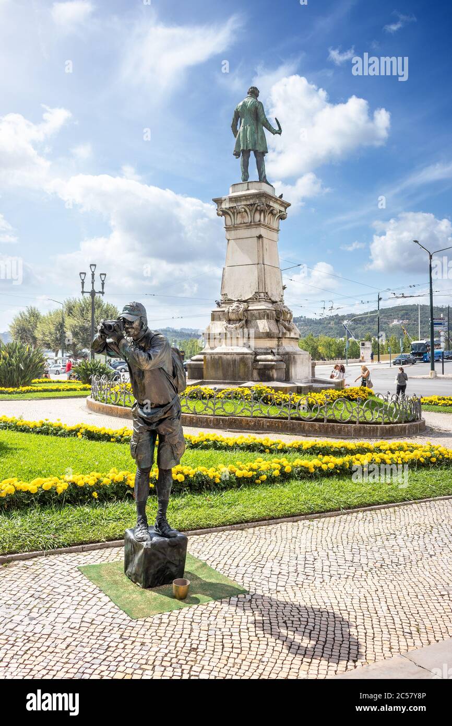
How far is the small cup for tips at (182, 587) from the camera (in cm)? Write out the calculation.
Edges: (181, 578), (180, 600)
Physical size ≈ 16.9 cm
Size in the image = √((181 - 180)² + (600 - 578)²) = 22 px
Focal length ≈ 530 px
Depth = focal length · physical size / size in the image = 530 · 16.9 / 22 = 407.1 cm
